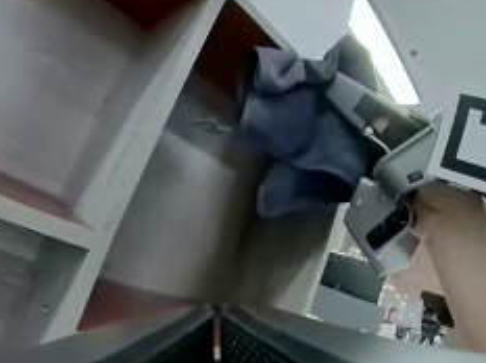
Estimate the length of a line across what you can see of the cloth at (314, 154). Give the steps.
Actual span: about 14.1 cm
Edges: (301, 59), (322, 206)
Span in pixels = sqrt((322 - 301)^2 + (206 - 59)^2) = 148 px
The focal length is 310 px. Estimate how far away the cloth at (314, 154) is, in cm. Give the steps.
Distance from the camera = focal length * actual span / span in pixels = 310 * 14.1 / 148 = 29.5 cm
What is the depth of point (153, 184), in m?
0.35
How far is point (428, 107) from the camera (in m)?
2.65
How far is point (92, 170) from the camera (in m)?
0.24
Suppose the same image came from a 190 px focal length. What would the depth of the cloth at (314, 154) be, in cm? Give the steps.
Distance from the camera = focal length * actual span / span in pixels = 190 * 14.1 / 148 = 18.1 cm
